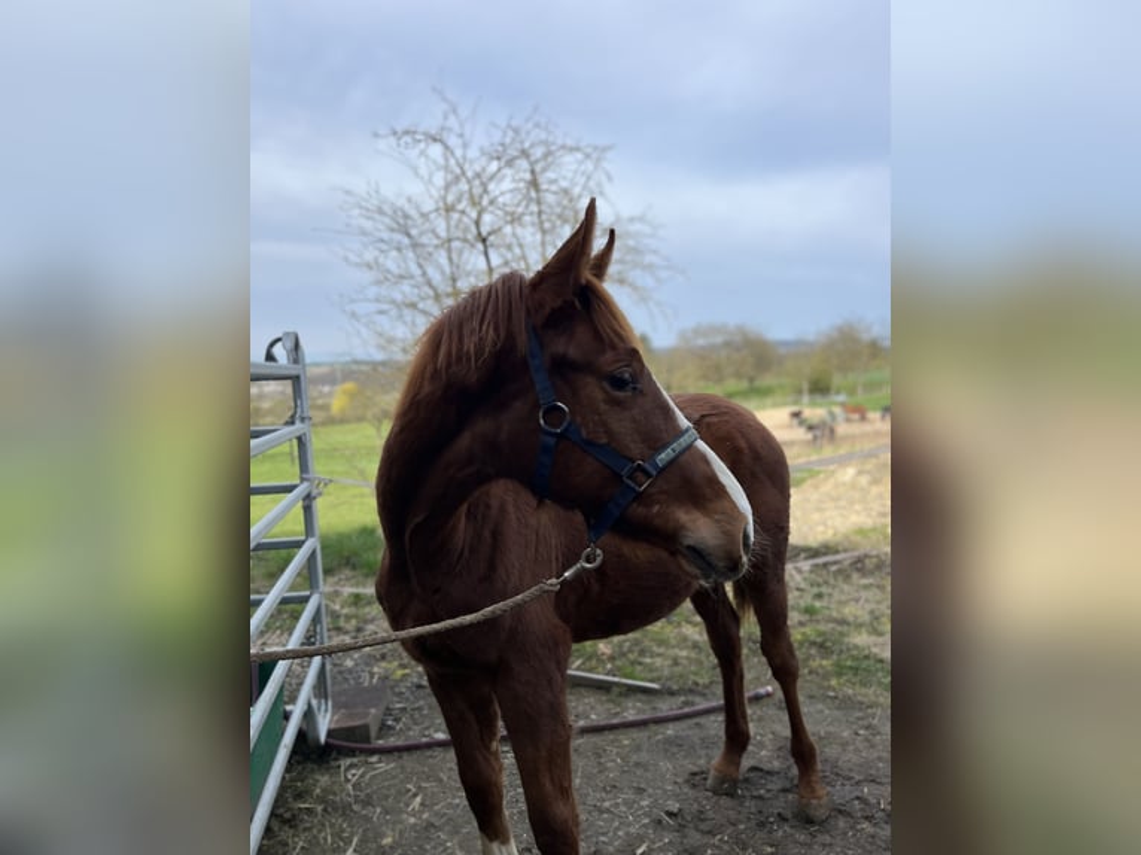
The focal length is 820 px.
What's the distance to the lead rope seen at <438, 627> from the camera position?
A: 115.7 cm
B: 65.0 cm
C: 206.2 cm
A: 115.7 cm
